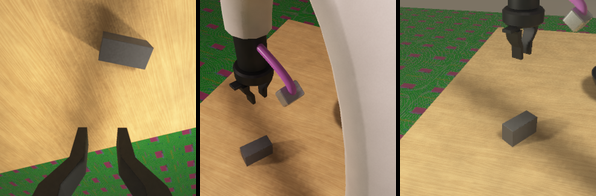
depth of the point at <187, 134>
Round it.
=> The point at <187, 134> is at a depth of 164 cm.
Give the 3D distance separating the block seen at <125, 50> and the point at <60, 40>. Round it.
=> A straight line from the block seen at <125, 50> to the point at <60, 40> would be 11 cm long.
in the picture how much farther away the point at <109, 125> is than the point at <60, 40>
Round it.
=> The additional distance from the camera to the point at <109, 125>, beyond the point at <60, 40>, is 11 cm.
Between the point at <61, 55> and the point at <187, 134>, how far is it? Round it.
=> Between the point at <187, 134> and the point at <61, 55>, the distance is 183 cm.
For this image, determine the depth of the block seen at <125, 50>. Round it.
=> The block seen at <125, 50> has a depth from the camera of 21 cm.
Check whether the distance from the camera to the point at <61, 55> is below 63 cm. Write 1 for yes and 0 for no.
=> 1
